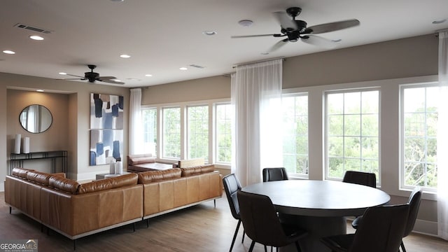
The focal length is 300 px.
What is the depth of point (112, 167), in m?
6.453
